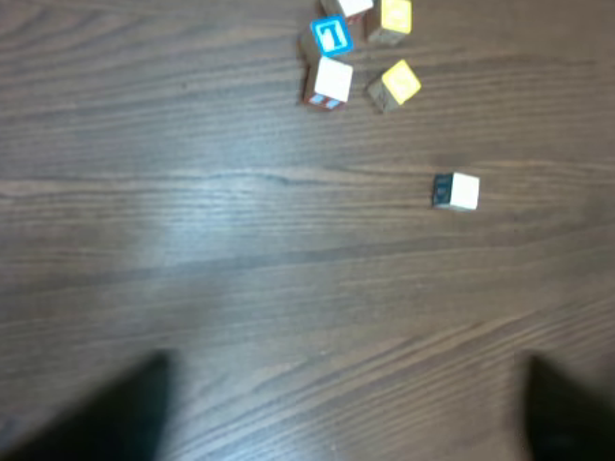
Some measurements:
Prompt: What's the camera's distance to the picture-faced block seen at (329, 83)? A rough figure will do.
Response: Approx. 362mm

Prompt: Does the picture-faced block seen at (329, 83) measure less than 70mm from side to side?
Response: Yes

